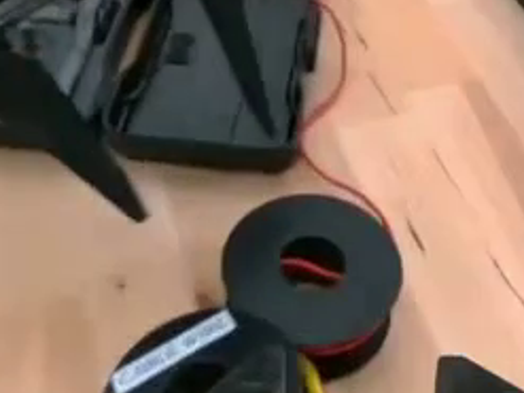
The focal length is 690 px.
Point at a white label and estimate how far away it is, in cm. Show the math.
Location: (208, 330)
Edges: (114, 387), (230, 317)
Apparent span = √((230 − 114)² + (387 − 317)²) = 135 px
Actual span ≈ 4.5 cm
Distance from the camera = focal length × actual span / apparent span = 690 × 4.5 / 135 = 23.0 cm
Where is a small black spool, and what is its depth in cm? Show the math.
Location: (308, 241)
Edges: (245, 217), (388, 328)
Apparent span = √((388 − 245)² + (328 − 217)²) = 181 px
Actual span ≈ 7.0 cm
Distance from the camera = focal length × actual span / apparent span = 690 × 7.0 / 181 = 26.7 cm
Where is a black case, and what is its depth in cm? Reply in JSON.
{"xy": [177, 117], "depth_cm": 33.6}
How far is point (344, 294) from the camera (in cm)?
25.0
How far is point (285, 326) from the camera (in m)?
0.240
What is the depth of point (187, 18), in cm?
38.1
